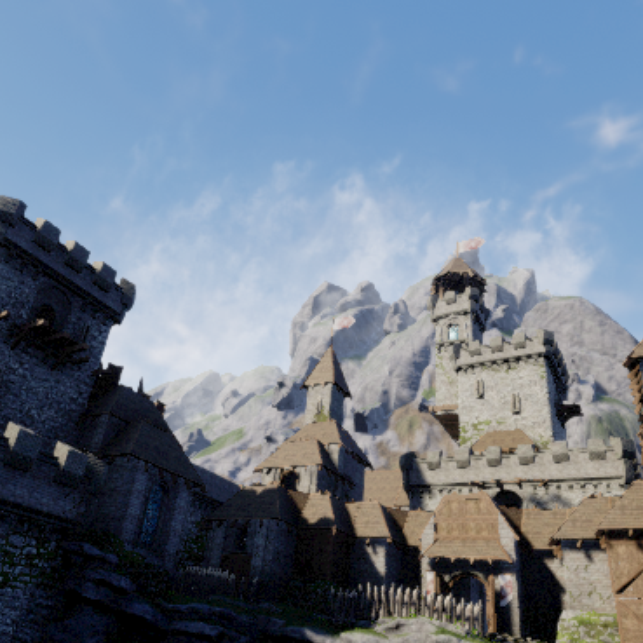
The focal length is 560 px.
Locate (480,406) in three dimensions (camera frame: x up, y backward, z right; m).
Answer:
(-10.08, -64.69, 18.00)

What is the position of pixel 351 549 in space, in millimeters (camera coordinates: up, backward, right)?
(-17762, -42178, 2189)

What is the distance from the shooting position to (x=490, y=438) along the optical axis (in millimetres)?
61505

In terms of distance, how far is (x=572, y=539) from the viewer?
35.1m

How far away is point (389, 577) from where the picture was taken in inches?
1597

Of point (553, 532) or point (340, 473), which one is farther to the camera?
point (340, 473)

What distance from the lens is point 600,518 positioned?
118ft

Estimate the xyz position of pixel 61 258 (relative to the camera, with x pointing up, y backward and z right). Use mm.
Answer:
(4197, -37831, -18016)

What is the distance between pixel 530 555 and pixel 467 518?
4.64m

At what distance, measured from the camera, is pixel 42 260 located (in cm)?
3639

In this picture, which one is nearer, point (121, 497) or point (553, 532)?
point (121, 497)

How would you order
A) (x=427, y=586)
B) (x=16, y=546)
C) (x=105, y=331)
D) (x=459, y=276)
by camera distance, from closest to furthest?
(x=16, y=546) → (x=427, y=586) → (x=105, y=331) → (x=459, y=276)

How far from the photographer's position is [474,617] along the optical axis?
1272 inches

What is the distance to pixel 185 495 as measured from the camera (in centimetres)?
3611

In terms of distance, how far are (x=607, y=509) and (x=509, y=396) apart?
27706 millimetres

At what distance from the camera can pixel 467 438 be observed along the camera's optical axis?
63430mm

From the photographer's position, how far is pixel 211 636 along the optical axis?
29005 millimetres

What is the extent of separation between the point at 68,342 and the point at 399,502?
43.7 m

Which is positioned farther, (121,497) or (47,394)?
(47,394)

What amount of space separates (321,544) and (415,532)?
8249mm

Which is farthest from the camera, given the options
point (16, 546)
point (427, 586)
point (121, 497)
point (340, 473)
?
point (340, 473)

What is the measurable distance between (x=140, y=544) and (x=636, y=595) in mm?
27873

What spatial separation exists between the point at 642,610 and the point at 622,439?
23.3 m
